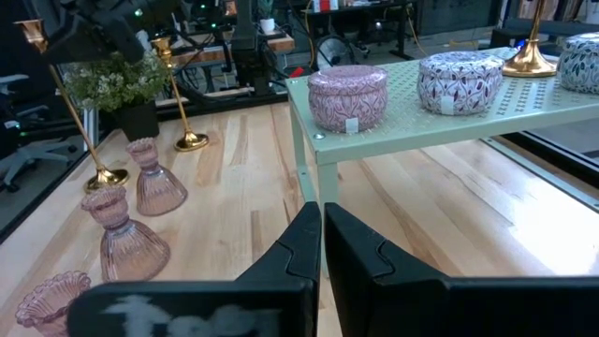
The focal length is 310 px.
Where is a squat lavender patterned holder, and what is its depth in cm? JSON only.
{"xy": [348, 87], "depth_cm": 21.4}
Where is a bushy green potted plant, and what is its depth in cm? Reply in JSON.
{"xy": [115, 87], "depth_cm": 51.6}
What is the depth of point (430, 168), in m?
0.42
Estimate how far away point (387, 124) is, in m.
0.25
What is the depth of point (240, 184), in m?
0.44
